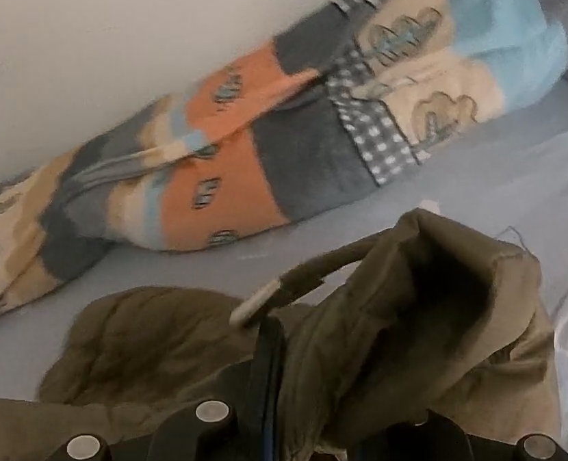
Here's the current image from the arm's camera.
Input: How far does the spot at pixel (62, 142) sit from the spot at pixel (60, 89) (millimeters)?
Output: 158 mm.
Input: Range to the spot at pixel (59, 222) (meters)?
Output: 0.621 m.
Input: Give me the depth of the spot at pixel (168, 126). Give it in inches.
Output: 25.4 in.
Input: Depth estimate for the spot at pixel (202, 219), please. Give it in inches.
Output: 21.4 in.
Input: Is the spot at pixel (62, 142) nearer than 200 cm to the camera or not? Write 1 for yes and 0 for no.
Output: 1
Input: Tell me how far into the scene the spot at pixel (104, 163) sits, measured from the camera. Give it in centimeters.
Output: 62.1 cm.
